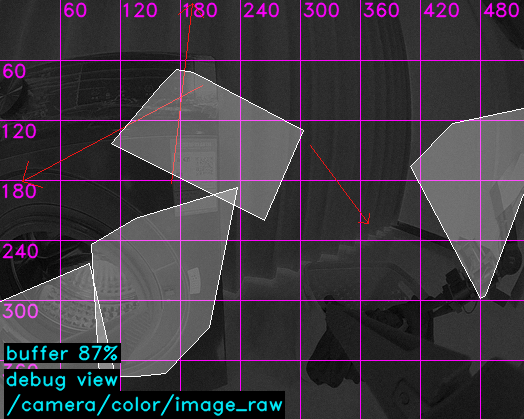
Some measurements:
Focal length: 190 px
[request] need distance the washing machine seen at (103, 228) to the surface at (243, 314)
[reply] 75.1 centimetres
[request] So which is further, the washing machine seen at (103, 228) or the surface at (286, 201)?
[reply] The surface at (286, 201)
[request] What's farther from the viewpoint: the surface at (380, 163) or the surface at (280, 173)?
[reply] The surface at (380, 163)
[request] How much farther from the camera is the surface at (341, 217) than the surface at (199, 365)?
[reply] 89.1 centimetres
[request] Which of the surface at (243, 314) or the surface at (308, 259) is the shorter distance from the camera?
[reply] The surface at (243, 314)
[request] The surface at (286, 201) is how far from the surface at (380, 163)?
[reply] 95.6 centimetres
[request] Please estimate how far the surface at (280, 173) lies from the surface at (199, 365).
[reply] 77.7 centimetres
